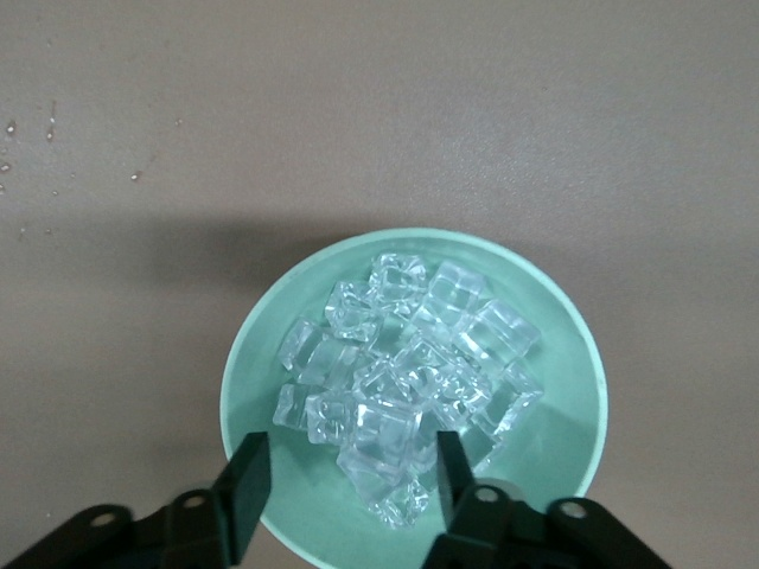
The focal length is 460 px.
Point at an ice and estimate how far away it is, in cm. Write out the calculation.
Position in the image: (496, 337)
Opposite edges: (474, 359), (516, 311)
Span in the image = sqrt((516 - 474)^2 + (359 - 311)^2) = 64 px
Actual span ≈ 2.5 cm
Distance from the camera = focal length * actual span / span in the image = 460 * 2.5 / 64 = 18.0 cm
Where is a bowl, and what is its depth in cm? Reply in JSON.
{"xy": [314, 515], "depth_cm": 18.3}
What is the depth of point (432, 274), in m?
0.17
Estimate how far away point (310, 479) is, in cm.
18.8
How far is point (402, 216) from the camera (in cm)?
20.1
